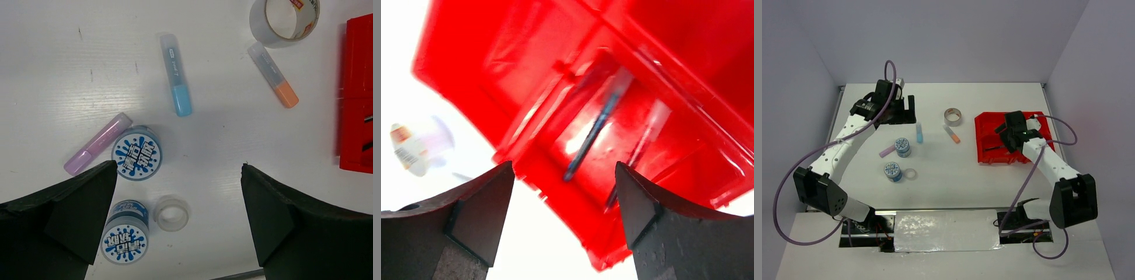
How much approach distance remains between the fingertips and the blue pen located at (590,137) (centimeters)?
Roughly 6.6 cm.
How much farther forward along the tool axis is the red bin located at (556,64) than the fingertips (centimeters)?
4.6 cm in the pointing direction.
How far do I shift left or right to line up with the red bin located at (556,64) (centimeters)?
Approximately 0.5 cm to the left.
